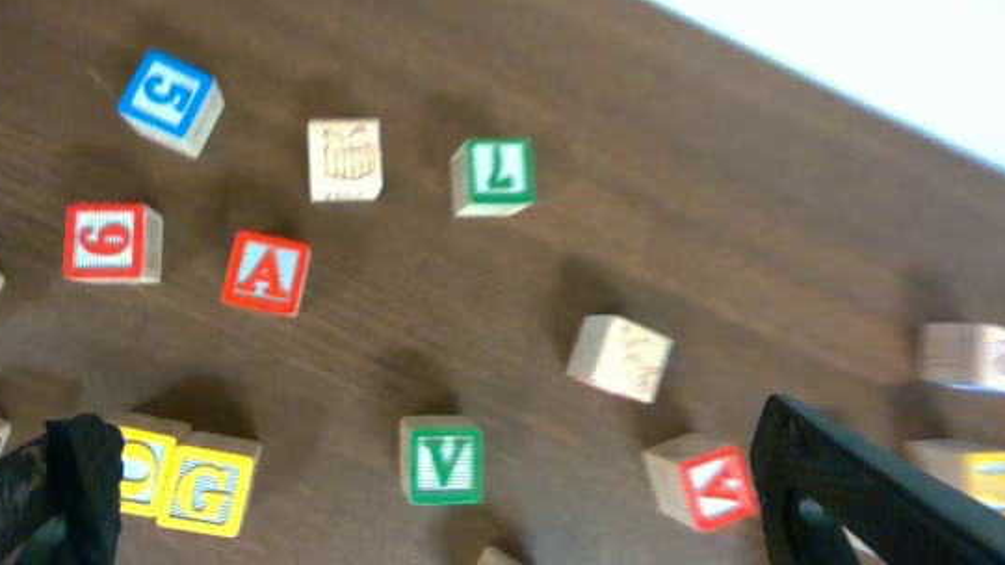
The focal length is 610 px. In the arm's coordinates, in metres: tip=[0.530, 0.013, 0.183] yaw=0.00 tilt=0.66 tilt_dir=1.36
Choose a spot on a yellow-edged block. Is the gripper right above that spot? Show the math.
Yellow-edged block: at (214, 463)
Where the gripper would land: (347, 377)
Gap right in the image ≈ -0.054 m
Gap up in the image ≈ -0.032 m
Image right, in the arm's axes = (cos(yaw), sin(yaw)) = (cos(0.00), sin(0.00)) = (1.000, 0.000)
Image up, in the arm's axes = (-sin(yaw), cos(yaw)) = (0.000, 1.000)
Move = gap right × image right + gap up × image up = -0.054 × (1.000, 0.000) + (-0.032) × (0.000, 1.000) = (-0.054, -0.032) m
New position = tip + move = (0.530, 0.013) + (-0.054, -0.032) = (0.476, -0.019) m
Length of the move = √((-0.054)² + (-0.032)²) = 0.063 m
Lined up (within 0.02 m)? 0.063 ≥ 0.02, so no
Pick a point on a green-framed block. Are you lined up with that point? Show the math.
Green-framed block: at (441, 446)
Where the gripper would land: (347, 377)
Gap right in the image ≈ 0.038 m
Gap up in the image ≈ -0.027 m
Image right, in the arm's axes = (cos(yaw), sin(yaw)) = (cos(0.00), sin(0.00)) = (1.000, 0.000)
Image up, in the arm's axes = (-sin(yaw), cos(yaw)) = (0.000, 1.000)
Move = gap right × image right + gap up × image up = 0.038 × (1.000, 0.000) + (-0.027) × (0.000, 1.000) = (0.038, -0.027) m
New position = tip + move = (0.530, 0.013) + (0.038, -0.027) = (0.568, -0.014) m
Length of the move = √(0.038² + (-0.027)²) = 0.047 m
Lined up (within 0.02 m)? 0.047 ≥ 0.02, so no
